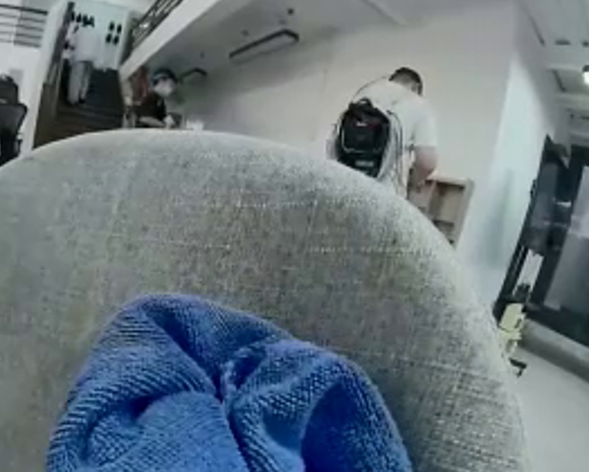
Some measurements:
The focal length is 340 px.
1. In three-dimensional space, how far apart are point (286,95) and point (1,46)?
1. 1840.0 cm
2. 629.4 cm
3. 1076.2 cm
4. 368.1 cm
2.
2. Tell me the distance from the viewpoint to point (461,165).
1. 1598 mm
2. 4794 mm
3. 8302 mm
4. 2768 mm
4.
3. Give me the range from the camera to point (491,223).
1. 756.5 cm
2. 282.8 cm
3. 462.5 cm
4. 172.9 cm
2.
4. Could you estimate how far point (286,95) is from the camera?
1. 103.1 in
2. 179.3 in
2.
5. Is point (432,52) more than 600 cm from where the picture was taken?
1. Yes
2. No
2.
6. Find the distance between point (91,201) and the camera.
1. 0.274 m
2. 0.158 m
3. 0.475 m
2.
